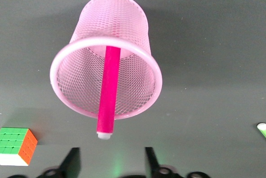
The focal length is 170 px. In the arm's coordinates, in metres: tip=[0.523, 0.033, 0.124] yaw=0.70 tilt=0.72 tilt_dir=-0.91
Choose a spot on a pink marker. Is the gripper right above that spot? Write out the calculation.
Pink marker: at (108, 88)
Going straight down, the gripper lands at: (119, 73)
Error right in the picture ≈ -0.003 m
Error up in the picture ≈ 0.057 m (as if seen from straight overhead; perspective puts the point's pixel below the landing spot)
Picture right, in the arm's axes = (cos(yaw), sin(yaw)) = (cos(0.70), sin(0.70)) = (0.765, 0.644)
Picture up, in the arm's axes = (-sin(yaw), cos(yaw)) = (-0.644, 0.765)
Move = error right × picture right + error up × picture up = -0.003 × (0.765, 0.644) + 0.057 × (-0.644, 0.765) = (-0.039, 0.042) m
New position = tip + move = (0.523, 0.033) + (-0.039, 0.042) = (0.484, 0.075) m
Length of the move = √((-0.039)² + 0.042²) = 0.057 m
Lined up (within 0.02 m)? 0.057 ≥ 0.02, so no
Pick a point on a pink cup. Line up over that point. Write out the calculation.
Pink cup: at (129, 29)
Going straight down, the gripper lands at: (119, 73)
Error right in the picture ≈ 0.015 m
Error up in the picture ≈ 0.103 m
Picture right, in the arm's axes = (cos(yaw), sin(yaw)) = (cos(0.70), sin(0.70)) = (0.765, 0.644)
Picture up, in the arm's axes = (-sin(yaw), cos(yaw)) = (-0.644, 0.765)
Move = error right × picture right + error up × picture up = 0.015 × (0.765, 0.644) + 0.103 × (-0.644, 0.765) = (-0.055, 0.088) m
New position = tip + move = (0.523, 0.033) + (-0.055, 0.088) = (0.468, 0.121) m
Length of the move = √((-0.055)² + 0.088²) = 0.104 m
Lined up already (within 0.02 m)? 0.104 ≥ 0.02, so no
